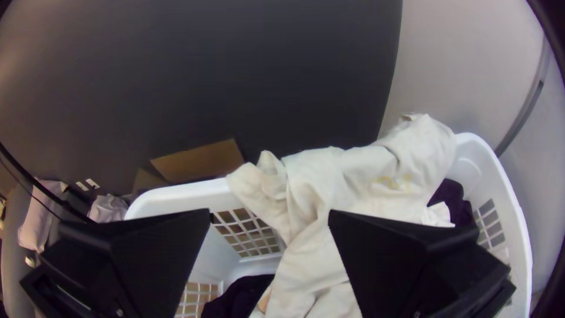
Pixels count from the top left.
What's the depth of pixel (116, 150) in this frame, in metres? 0.848
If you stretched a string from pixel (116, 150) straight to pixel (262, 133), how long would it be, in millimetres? 782
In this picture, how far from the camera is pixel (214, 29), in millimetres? 552
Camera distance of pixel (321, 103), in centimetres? 87.3
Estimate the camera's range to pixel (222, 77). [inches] 27.6
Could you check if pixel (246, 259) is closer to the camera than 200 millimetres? Nope.
